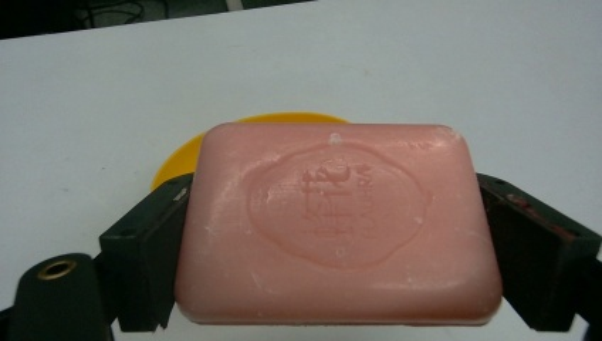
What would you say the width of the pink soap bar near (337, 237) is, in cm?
4.9
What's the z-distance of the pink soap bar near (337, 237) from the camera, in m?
0.071
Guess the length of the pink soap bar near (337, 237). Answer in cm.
7.3
